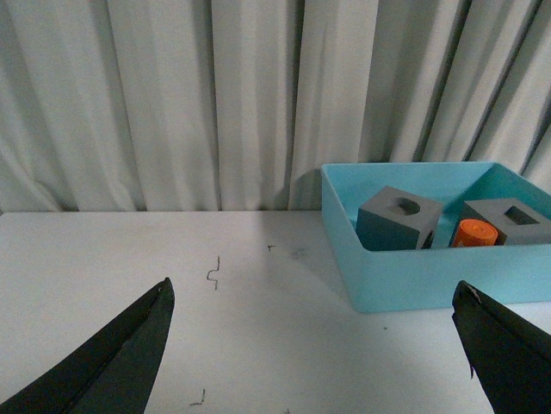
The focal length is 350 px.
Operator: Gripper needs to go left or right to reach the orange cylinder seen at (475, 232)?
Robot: right
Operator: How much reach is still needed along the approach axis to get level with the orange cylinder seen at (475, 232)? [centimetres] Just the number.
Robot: 29
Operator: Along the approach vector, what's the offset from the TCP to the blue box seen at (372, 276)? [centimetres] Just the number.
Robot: 22
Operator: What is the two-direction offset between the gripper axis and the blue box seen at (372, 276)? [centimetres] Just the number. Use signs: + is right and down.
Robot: 10, 19
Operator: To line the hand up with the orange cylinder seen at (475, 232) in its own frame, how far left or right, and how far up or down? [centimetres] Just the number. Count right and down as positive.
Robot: 25, 17
